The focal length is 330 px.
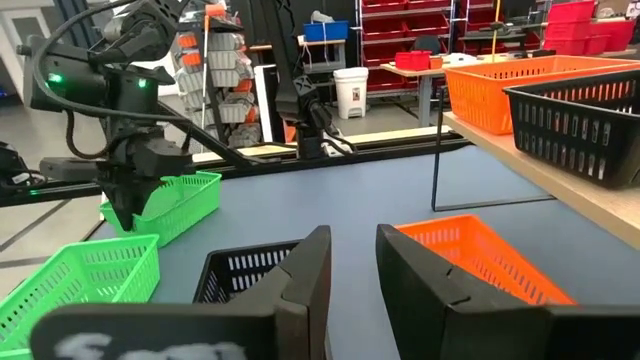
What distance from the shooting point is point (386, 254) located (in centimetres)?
9.2

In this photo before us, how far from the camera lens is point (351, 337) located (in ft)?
0.921

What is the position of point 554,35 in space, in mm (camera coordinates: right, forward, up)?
(1660, 2284, 1046)

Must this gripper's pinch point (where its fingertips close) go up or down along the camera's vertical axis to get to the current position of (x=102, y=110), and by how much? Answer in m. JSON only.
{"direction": "up", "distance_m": 0.096}

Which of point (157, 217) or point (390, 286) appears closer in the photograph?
point (390, 286)

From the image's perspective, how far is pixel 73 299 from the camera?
342 mm

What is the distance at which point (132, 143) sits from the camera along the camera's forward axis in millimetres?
371

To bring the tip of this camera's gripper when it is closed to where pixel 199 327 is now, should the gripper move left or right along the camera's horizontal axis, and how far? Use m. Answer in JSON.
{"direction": "left", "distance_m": 0.024}

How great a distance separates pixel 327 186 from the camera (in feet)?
1.793

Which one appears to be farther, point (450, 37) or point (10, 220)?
point (450, 37)

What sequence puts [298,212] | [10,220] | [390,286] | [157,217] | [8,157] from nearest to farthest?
[390,286] < [157,217] < [298,212] < [8,157] < [10,220]

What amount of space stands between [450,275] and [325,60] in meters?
3.750

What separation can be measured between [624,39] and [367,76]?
82.84 inches

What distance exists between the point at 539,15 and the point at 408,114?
156.3 centimetres

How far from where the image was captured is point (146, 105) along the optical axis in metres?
0.389

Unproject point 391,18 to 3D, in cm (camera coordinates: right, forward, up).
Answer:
(75.2, 345.5, 175.7)

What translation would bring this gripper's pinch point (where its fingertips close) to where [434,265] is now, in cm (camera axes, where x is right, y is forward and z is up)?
(1.5, -3.5, -0.1)

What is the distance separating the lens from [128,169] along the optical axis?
388 mm

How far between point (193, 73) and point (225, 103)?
0.347m

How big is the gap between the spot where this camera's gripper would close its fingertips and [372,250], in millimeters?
288

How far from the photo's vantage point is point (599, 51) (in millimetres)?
2247

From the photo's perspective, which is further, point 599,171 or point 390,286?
point 599,171

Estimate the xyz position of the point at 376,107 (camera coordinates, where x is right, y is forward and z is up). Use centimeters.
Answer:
(64.2, 377.6, 87.3)

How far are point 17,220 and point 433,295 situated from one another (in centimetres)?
285.2

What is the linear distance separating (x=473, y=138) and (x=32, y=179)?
0.746 meters

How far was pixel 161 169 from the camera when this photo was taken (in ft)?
1.206

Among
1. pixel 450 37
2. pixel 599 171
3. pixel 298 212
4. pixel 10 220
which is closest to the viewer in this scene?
pixel 599 171
